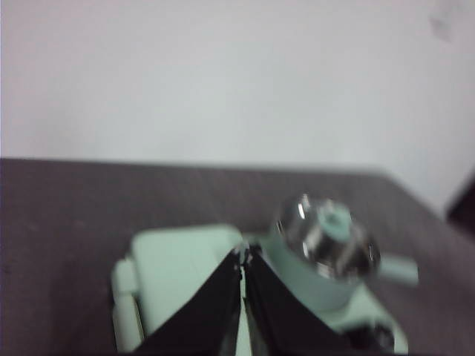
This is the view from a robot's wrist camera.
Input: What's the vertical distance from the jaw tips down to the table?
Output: The drop is 33.5 centimeters.
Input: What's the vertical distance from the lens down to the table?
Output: It's 42.2 centimeters up.
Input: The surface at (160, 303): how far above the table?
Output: Its height is 8.6 centimeters.
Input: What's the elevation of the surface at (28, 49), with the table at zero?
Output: Its height is 21.4 centimeters.
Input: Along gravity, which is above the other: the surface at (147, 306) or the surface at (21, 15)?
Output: The surface at (21, 15) is higher.
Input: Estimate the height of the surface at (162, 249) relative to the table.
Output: It's 8.6 centimeters up.
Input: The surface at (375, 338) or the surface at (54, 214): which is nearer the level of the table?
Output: It's the surface at (54, 214).
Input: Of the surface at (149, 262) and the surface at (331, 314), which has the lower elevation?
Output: The surface at (331, 314) is lower.
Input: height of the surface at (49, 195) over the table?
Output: Its height is 0.0 centimeters.
